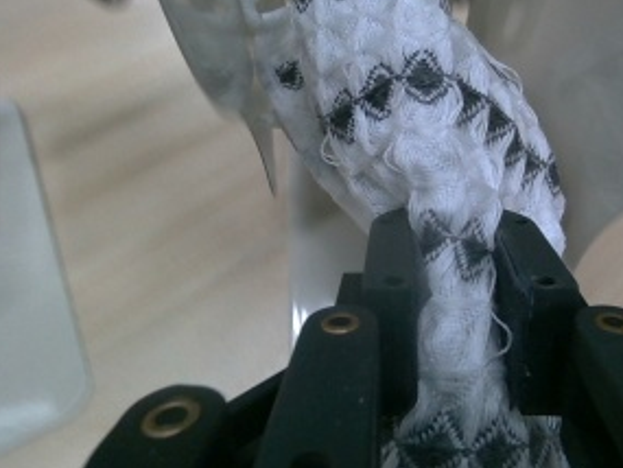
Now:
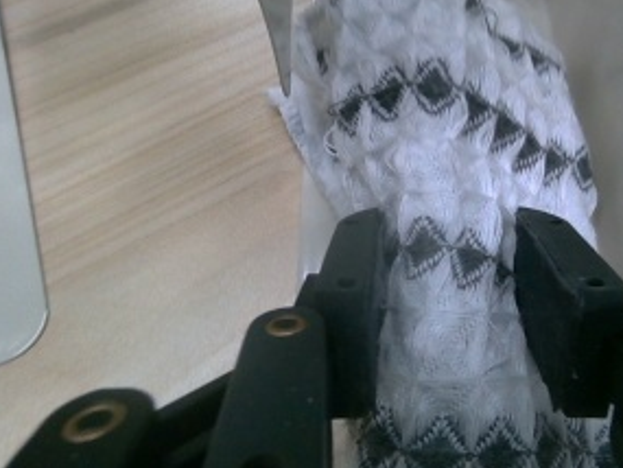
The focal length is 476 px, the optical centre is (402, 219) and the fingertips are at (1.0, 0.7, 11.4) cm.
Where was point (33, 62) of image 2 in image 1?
[59, 172]
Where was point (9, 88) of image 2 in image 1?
[41, 195]
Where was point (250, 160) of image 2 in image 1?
[243, 241]
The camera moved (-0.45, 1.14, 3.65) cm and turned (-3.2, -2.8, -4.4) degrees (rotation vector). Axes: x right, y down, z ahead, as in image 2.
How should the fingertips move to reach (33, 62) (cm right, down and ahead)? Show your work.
Same point in image 1: (59, 172)
Lens distortion: small
Without the rotation = (59, 172) rotated by (3.2, 2.8, 4.4) degrees = (96, 122)
Parallax in x = 96 − 33 = 63 px
Pixels from centre = 96 − 402 = -306 px
Depth = (focal length × move right − pixels from centre × move ahead) / parallax = (476 × (-0.45) − (-306) × 3.65) / 63 = (-214.2 − (-1116.9)) / 63 = 902.7 / 63 = 14.3 cm
Right of the camera = (x − centre x) × depth / focal length = (33 − 402) × 14.3 / 476 = -11.1 cm
Down from the camera = (y − centre y) × depth / focal length = (62 − 219) × 14.3 / 476 = -4.7 cm
Offset = (right, down, depth) − fingertips = (-11.1, -4.7, 14.3) − (1.0, 0.7, 11.4) = (-12.1, -5.4, 2.9) cm
Between the fingers? no
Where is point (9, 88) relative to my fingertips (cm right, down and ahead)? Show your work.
Same point in image 1: (41, 195)
Lens distortion: small
Without the rotation = (41, 195) rotated by (3.2, 2.8, 4.4) degrees = (78, 144)
Parallax in x = 78 − 9 = 69 px
Pixels from centre = 78 − 402 = -324 px
Depth = (focal length × move right − pixels from centre × move ahead) / parallax = (476 × (-0.45) − (-324) × 3.65) / 69 = (-214.2 − (-1182.6)) / 69 = 968.4 / 69 = 14.0 cm
Right of the camera = (x − centre x) × depth / focal length = (9 − 402) × 14.0 / 476 = -11.6 cm
Down from the camera = (y − centre y) × depth / focal length = (88 − 219) × 14.0 / 476 = -3.9 cm
Offset = (right, down, depth) − fingertips = (-11.6, -3.9, 14.0) − (1.0, 0.7, 11.4) = (-12.6, -4.6, 2.6) cm
Between the fingers? no
